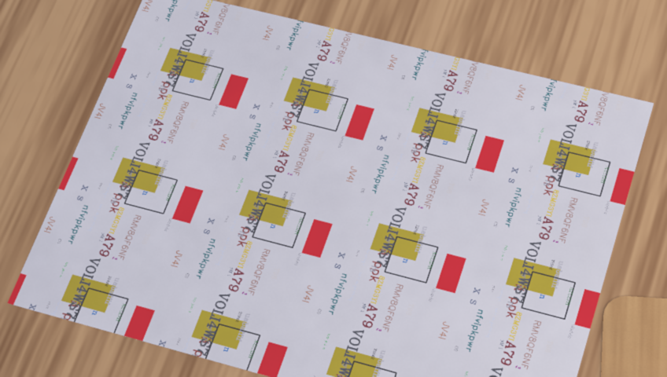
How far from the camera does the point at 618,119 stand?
3.096 feet

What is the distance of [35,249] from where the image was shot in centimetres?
93.5

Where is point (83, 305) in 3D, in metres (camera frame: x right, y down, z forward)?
(-0.131, 0.062, 0.917)

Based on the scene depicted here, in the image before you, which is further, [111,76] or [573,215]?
[111,76]

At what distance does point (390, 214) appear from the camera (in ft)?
3.044

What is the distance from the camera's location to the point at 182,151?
3.137 feet

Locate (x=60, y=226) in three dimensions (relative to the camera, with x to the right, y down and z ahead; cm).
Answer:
(-14.7, 2.1, 94.0)

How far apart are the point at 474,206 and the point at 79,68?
241 mm

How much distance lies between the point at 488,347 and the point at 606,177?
116 mm

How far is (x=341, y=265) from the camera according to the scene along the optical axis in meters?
0.916

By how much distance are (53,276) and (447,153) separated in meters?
0.221

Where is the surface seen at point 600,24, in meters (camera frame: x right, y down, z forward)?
(0.149, -0.092, 0.973)

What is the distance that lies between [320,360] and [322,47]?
190 mm

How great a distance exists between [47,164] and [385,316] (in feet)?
0.687

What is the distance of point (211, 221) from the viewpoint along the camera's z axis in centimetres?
93.4

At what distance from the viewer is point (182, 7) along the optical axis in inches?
39.40

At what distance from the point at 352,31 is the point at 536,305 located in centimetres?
19.7

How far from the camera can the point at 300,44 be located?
3.224 ft

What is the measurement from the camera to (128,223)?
0.938 m
